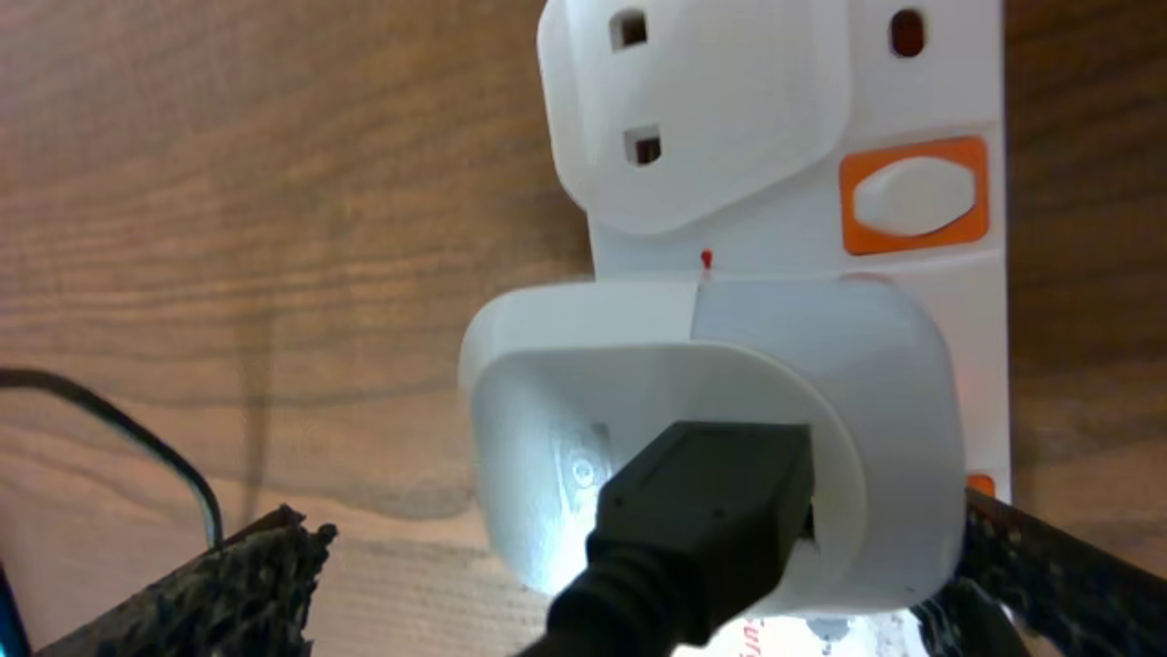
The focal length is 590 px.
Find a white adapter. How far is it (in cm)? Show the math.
Location: (775, 126)
Endpoints: (487, 306), (1003, 306)
Apparent size = 1003 - 487 = 516 px
Actual size ≈ 7.7 cm
Distance = focal length * actual size / apparent size = 590 * 7.7 / 516 = 8.8 cm
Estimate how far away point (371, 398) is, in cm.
17.1
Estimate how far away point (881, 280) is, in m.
0.089
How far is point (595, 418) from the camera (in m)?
0.078
